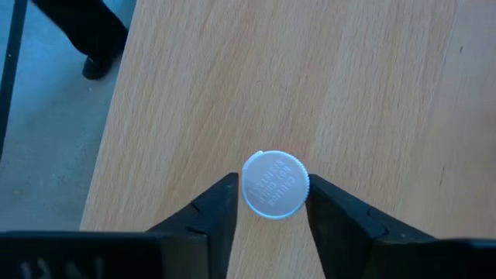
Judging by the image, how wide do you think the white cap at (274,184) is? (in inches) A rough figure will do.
1 inch
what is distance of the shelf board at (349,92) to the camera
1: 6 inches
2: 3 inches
1
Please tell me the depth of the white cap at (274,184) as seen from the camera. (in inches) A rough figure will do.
4 inches
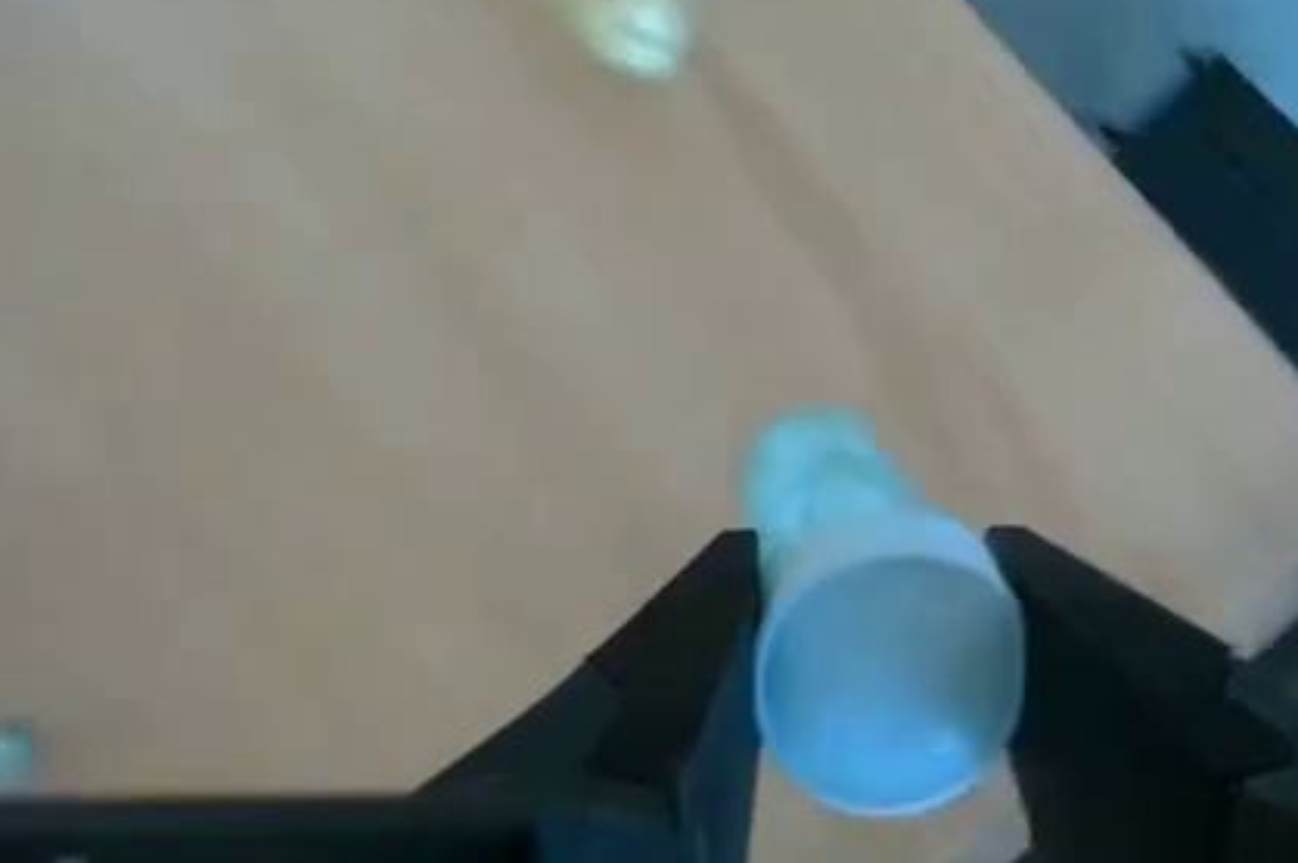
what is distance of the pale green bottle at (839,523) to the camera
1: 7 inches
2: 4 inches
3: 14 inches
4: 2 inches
2
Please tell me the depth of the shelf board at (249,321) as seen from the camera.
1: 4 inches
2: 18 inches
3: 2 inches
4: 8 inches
4
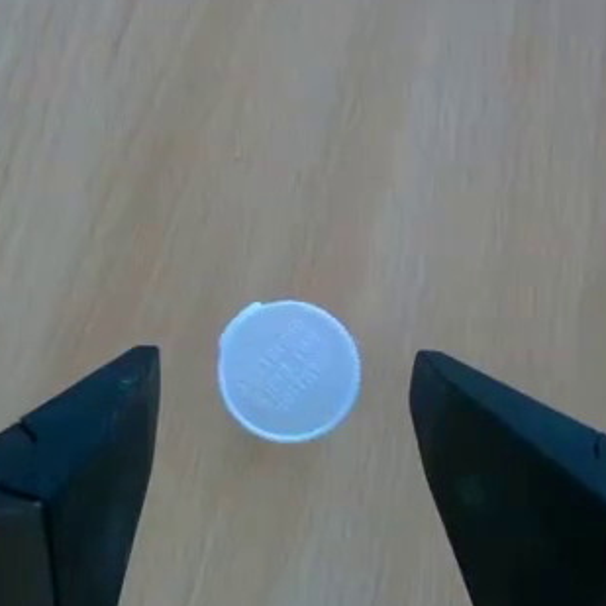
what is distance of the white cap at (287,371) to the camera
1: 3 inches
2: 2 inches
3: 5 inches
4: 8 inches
3
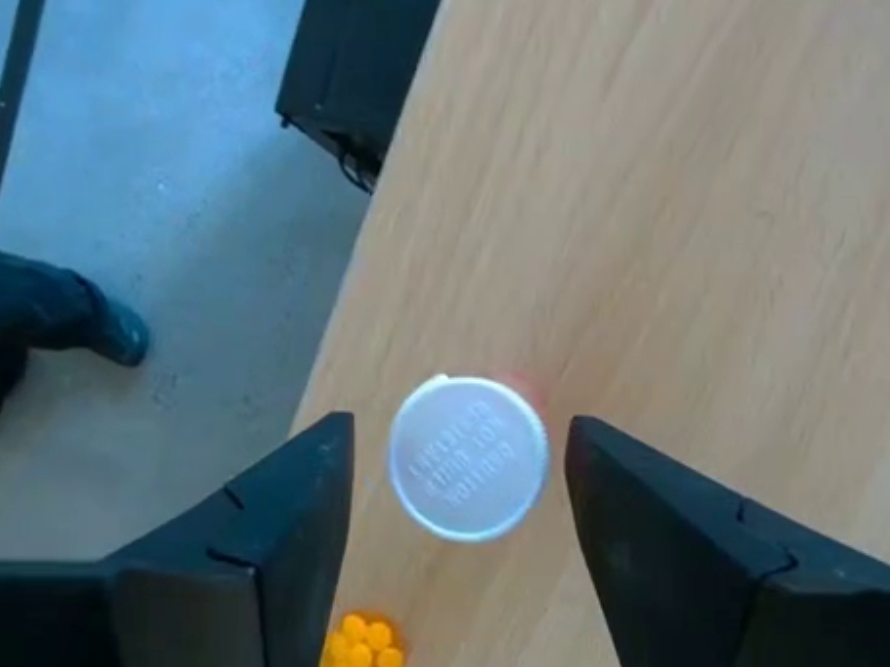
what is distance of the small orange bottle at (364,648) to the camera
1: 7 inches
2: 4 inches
1
